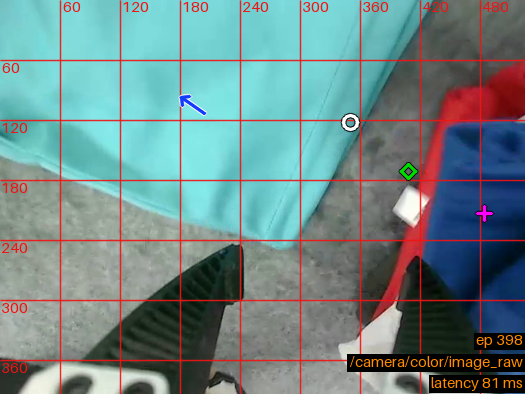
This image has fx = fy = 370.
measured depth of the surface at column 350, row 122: 16.3 centimeters
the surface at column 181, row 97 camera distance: 16.5 centimeters
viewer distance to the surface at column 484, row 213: 11.0 centimeters
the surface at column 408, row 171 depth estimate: 18.7 centimeters
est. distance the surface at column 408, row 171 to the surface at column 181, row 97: 11.6 centimeters
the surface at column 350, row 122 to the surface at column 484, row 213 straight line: 7.1 centimeters
